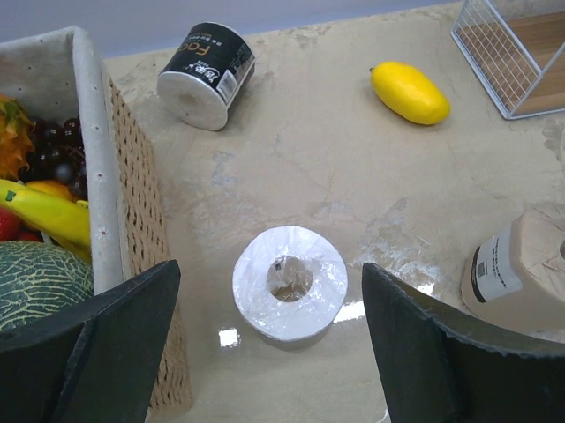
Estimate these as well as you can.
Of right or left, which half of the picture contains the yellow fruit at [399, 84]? right
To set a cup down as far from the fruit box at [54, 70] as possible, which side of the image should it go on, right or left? right
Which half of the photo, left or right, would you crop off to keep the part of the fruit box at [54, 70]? right
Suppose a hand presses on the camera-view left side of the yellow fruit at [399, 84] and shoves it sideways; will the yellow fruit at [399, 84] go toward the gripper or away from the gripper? away from the gripper
